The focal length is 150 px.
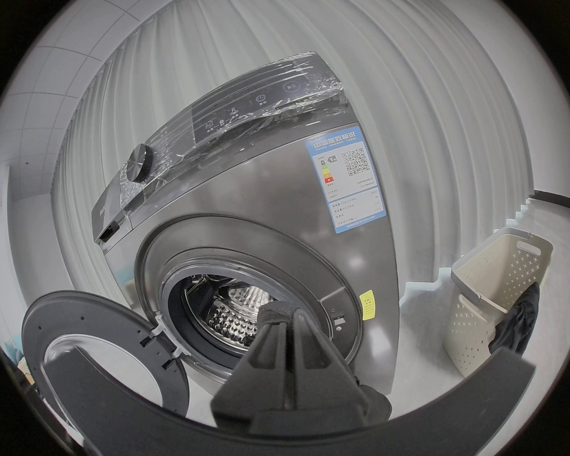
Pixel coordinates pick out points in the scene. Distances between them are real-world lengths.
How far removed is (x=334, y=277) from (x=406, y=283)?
0.83 metres

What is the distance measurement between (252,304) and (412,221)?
31.07 inches

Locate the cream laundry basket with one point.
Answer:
[496,280]

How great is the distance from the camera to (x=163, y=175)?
169mm

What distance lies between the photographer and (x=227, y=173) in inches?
6.63

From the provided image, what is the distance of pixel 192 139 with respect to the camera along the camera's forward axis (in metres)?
0.16

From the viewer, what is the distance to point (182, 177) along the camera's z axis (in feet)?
0.57

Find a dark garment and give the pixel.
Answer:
(521,324)

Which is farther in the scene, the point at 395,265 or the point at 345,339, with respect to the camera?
the point at 345,339

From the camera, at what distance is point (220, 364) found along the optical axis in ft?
0.94

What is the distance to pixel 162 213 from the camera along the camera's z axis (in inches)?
7.41

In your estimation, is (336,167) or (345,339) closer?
(336,167)

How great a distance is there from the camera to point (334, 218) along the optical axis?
0.17 metres

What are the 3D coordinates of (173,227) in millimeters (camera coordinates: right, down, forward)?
(-168, -1, 202)

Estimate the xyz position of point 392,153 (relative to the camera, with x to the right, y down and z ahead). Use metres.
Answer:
(0.453, -0.318, 0.533)

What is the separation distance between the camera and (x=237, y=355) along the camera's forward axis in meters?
0.33

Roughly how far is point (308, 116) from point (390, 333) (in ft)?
1.15

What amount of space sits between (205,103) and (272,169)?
0.14m
